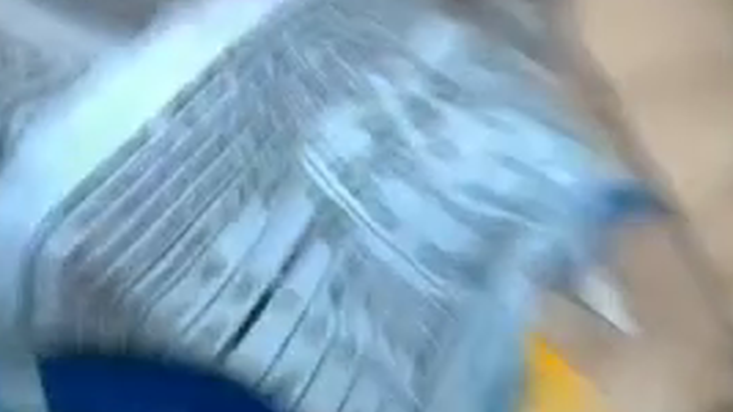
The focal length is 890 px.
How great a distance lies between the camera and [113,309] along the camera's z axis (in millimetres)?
92

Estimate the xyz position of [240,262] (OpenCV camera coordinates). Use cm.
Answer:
(-1.3, 0.6, 9.5)

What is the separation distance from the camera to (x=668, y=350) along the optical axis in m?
0.35

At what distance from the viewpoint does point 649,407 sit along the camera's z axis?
1.206 feet

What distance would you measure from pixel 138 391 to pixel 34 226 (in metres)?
0.02

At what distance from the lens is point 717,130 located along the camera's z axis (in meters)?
0.31

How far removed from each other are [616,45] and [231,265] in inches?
8.03

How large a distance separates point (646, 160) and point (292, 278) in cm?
23.0

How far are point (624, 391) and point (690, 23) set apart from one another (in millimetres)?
152

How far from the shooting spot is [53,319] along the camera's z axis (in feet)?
0.31

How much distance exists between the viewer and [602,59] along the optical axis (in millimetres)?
269

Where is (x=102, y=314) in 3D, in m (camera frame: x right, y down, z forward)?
(-0.026, 0.011, 0.092)

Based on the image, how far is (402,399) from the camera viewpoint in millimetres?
94

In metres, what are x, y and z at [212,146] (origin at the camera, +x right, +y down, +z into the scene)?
(-0.016, -0.006, 0.100)

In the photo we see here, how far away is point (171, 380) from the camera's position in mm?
95

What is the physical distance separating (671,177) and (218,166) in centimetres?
24.6

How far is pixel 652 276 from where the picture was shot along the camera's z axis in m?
0.33

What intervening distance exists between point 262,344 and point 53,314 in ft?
0.07
